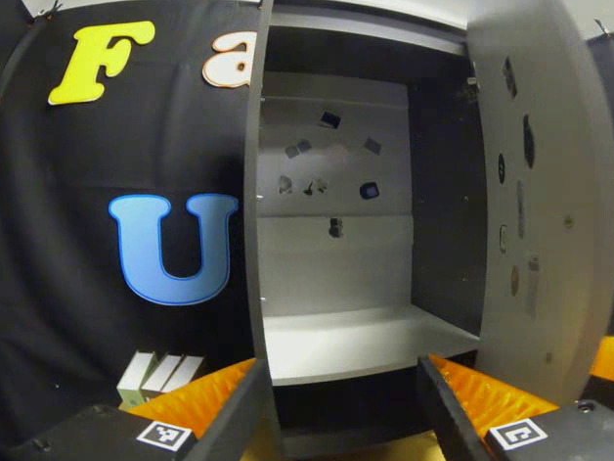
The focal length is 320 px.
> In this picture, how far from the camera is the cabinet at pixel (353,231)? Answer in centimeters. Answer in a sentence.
The cabinet at pixel (353,231) is at a depth of 72.6 centimeters.
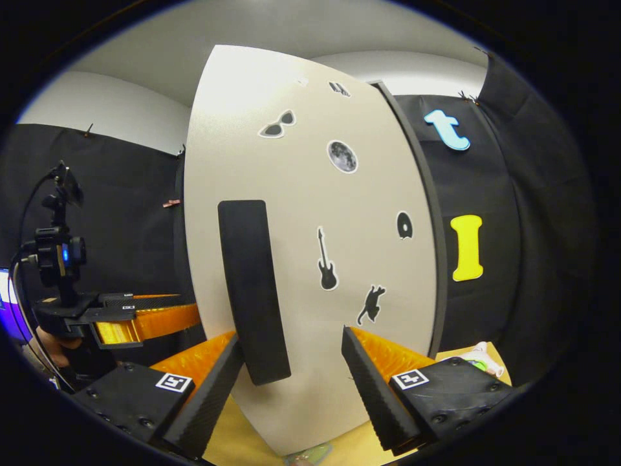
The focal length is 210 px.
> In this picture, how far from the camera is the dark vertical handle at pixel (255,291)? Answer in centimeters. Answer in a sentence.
The dark vertical handle at pixel (255,291) is at a depth of 11.2 centimeters.
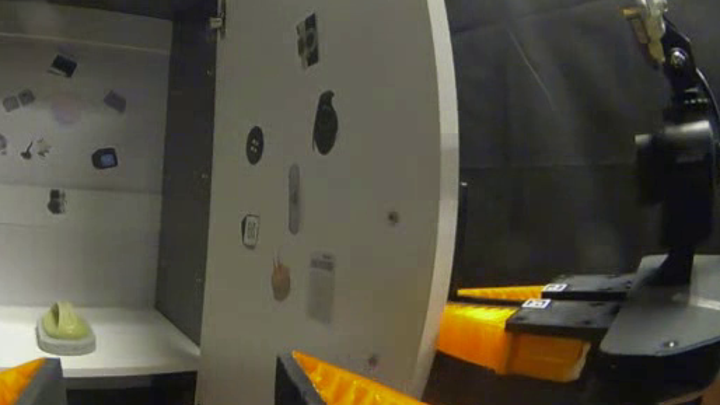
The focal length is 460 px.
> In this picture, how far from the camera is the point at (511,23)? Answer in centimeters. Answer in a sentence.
The point at (511,23) is at a depth of 112.7 centimeters.
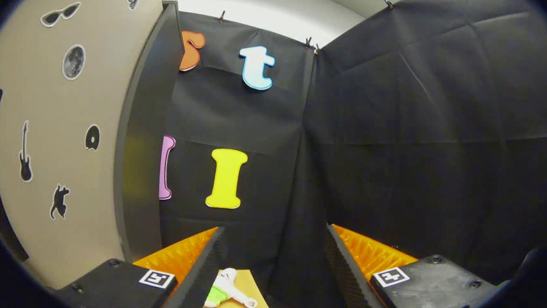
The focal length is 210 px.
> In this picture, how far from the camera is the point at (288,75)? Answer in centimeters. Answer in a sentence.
The point at (288,75) is at a depth of 96.4 centimeters.
